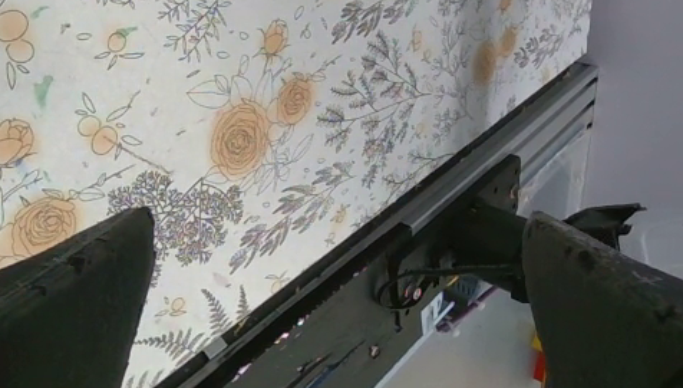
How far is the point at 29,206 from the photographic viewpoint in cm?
24.7

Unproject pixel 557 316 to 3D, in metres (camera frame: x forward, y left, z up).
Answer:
(0.124, -0.043, -0.024)

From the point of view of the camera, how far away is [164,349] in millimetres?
327

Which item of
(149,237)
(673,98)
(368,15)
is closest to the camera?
(149,237)

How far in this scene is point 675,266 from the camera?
405mm

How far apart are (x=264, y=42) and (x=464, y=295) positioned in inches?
14.17

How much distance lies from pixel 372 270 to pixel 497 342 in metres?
0.32

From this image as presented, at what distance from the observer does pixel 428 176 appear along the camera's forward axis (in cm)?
49.2

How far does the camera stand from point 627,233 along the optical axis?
0.43 m

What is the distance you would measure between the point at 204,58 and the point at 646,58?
0.56 metres

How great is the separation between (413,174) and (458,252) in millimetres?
94

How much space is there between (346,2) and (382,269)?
20.5 centimetres

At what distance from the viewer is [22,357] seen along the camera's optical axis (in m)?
0.09

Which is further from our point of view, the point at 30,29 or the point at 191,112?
the point at 191,112

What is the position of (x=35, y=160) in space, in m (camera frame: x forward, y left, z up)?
(0.242, 0.121, 0.013)

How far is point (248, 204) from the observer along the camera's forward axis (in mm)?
343

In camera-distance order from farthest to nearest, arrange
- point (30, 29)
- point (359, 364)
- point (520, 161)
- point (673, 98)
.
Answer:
point (673, 98)
point (520, 161)
point (359, 364)
point (30, 29)

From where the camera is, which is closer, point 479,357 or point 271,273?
point 271,273

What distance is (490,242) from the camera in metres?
0.50

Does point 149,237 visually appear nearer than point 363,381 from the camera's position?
Yes

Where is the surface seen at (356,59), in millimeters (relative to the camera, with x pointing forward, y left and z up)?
(375, -9, 83)

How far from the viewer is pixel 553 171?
693 mm

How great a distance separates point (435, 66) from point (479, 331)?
1.064 ft
